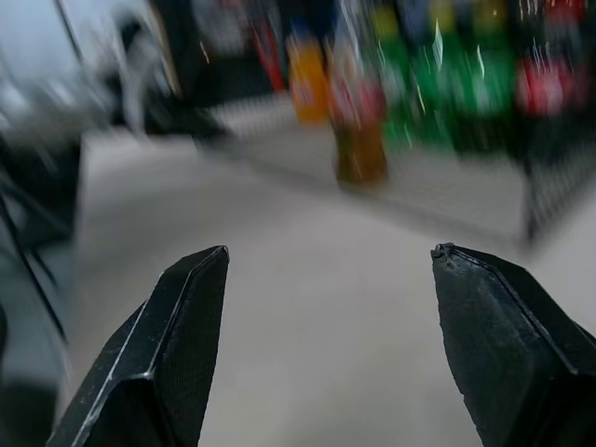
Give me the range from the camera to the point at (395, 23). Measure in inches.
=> 17.5 in
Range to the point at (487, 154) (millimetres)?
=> 408 mm
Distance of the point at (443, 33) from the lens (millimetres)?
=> 401 mm
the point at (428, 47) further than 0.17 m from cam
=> Yes
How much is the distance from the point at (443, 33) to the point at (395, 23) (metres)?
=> 0.069 m
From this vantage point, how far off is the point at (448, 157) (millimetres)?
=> 423 mm
